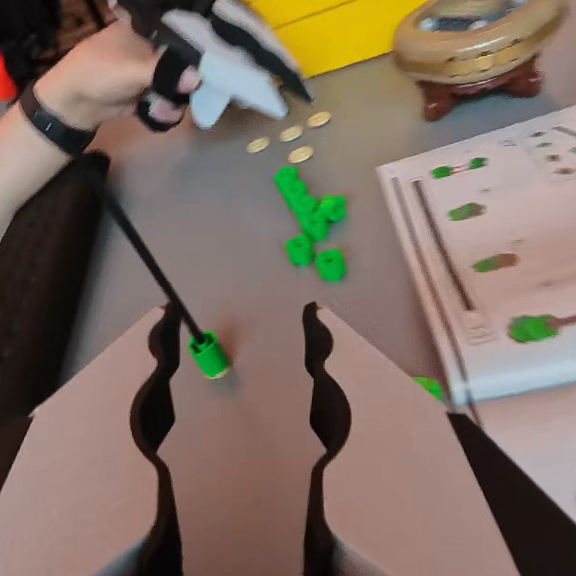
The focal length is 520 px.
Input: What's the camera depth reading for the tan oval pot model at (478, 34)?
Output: 33.4 centimetres
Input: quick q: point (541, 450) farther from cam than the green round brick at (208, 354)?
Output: No
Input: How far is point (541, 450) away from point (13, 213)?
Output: 43.7 centimetres
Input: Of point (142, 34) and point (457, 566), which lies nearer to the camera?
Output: Point (457, 566)
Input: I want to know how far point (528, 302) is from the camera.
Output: 23.1 centimetres
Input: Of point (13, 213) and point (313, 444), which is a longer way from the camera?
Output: Point (13, 213)
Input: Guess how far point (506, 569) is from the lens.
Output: 6.5 centimetres
